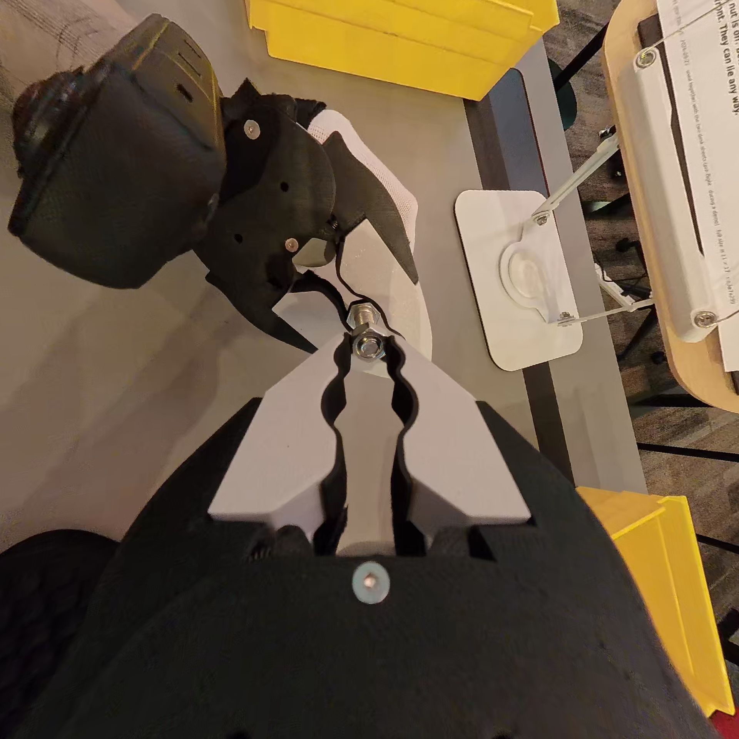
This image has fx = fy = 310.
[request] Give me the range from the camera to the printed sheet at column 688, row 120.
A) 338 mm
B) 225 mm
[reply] B) 225 mm
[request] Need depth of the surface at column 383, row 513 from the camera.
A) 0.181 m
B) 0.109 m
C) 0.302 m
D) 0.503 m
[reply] C) 0.302 m
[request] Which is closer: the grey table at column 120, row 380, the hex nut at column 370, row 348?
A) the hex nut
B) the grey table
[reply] A) the hex nut
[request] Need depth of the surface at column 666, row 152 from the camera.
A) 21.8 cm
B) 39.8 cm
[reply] A) 21.8 cm
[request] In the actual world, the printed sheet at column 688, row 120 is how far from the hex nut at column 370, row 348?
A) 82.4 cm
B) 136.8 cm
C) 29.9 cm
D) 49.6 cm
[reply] C) 29.9 cm
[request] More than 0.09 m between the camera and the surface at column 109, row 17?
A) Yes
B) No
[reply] A) Yes
